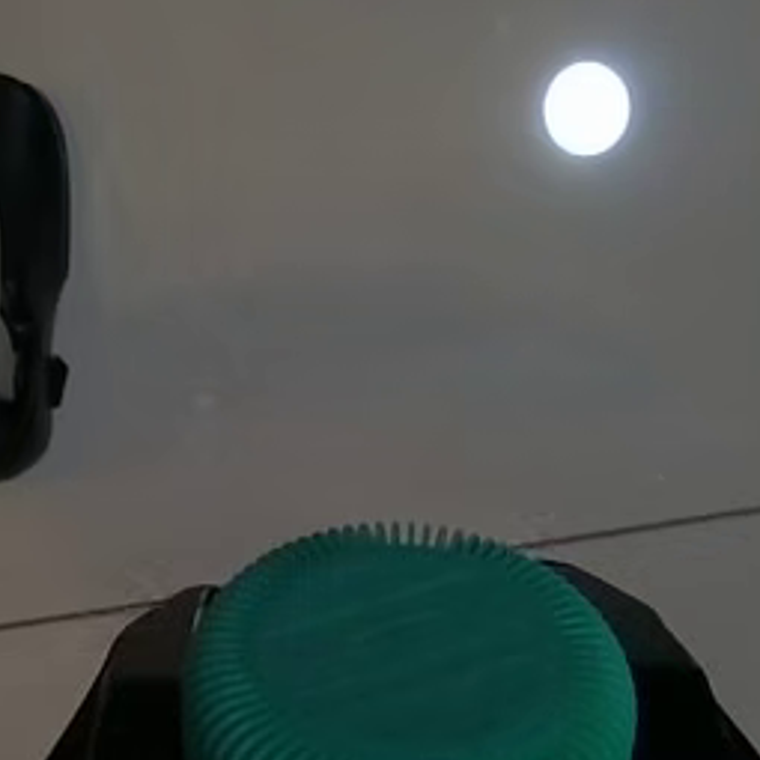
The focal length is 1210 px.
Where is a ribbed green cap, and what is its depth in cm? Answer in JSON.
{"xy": [409, 716], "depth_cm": 6.7}
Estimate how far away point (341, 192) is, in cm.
61.5
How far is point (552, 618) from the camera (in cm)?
7.3
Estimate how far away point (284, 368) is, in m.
0.628
